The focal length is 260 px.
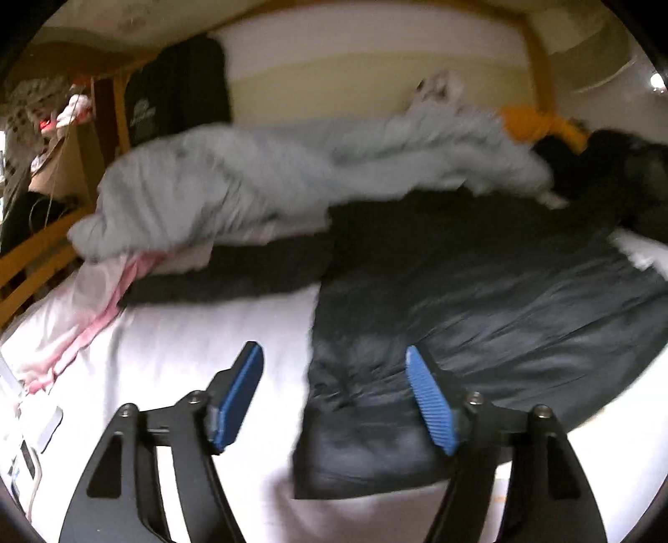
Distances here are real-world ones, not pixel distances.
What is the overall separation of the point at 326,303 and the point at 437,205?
0.335m

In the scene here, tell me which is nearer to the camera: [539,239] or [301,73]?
[539,239]

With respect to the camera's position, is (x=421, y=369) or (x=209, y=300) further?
(x=209, y=300)

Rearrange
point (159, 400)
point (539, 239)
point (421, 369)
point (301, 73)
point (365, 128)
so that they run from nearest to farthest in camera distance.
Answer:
point (421, 369) → point (159, 400) → point (539, 239) → point (365, 128) → point (301, 73)

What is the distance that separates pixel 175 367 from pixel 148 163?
2.046 ft

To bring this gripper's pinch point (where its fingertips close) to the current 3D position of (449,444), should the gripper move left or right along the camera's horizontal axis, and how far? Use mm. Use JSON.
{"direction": "right", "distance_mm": 37}

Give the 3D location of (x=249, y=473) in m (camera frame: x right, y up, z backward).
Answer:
(-0.062, -0.145, -0.144)

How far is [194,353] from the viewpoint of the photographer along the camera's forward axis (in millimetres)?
261

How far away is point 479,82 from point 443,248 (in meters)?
1.033

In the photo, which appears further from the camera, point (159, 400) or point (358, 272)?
point (358, 272)

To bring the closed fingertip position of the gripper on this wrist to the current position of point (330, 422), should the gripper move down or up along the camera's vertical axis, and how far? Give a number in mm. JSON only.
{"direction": "down", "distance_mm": 61}

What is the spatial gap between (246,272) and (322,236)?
0.143 meters

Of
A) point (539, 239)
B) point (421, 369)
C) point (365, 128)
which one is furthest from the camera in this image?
point (365, 128)

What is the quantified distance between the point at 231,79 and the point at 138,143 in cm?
48.0

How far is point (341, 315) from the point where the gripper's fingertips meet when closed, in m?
0.137

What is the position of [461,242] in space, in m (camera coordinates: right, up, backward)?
(0.195, 0.055, -0.354)

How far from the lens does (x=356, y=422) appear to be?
151 millimetres

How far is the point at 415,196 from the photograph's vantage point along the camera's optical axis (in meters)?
0.512

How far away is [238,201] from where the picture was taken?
0.604m

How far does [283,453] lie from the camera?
15.8cm

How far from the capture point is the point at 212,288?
0.358 metres

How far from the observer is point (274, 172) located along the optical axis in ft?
1.772

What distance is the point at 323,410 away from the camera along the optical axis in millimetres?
162

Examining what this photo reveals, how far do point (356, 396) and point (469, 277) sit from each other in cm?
20.2

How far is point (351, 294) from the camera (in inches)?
11.93

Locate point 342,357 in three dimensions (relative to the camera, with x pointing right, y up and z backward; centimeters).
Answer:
(0.8, -6.6, -20.9)

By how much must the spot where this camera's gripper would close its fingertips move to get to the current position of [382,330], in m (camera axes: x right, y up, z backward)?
(0.048, -0.015, -0.109)
